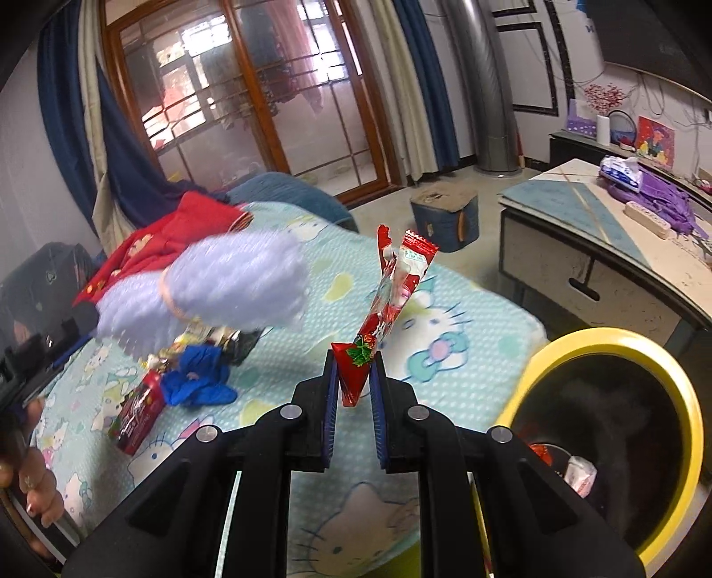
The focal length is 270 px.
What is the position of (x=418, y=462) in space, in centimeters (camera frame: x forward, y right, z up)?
(6.3, 1.8, -4.7)

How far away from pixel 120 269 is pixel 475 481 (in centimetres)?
82.3

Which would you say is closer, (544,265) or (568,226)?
(568,226)

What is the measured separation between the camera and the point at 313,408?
0.080m

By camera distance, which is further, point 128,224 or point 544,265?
point 128,224

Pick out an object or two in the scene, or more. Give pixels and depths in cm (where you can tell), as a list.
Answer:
- blue glove [195, 378]: 19.2 cm
- low table [623, 248]
- yellow-rimmed black bin [610, 427]
- red candy-bar wrapper [135, 411]: 17.8 cm
- long red snack wrapper [392, 293]: 12.9 cm
- small stool [445, 213]: 110.4 cm

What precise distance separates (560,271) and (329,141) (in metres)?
1.755

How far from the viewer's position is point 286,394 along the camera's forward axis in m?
0.195

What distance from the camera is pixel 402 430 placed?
2.84 inches

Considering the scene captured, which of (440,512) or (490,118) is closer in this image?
(440,512)

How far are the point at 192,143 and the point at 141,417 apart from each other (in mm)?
1789

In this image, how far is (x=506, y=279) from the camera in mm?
982

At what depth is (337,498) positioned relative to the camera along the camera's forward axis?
0.125 metres

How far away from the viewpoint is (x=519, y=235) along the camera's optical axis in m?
0.654

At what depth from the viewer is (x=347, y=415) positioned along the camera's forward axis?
0.163 m

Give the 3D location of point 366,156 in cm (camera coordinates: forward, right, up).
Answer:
(195.8, 10.0, 106.7)

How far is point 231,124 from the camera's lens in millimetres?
1397

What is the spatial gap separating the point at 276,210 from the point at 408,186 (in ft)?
5.680
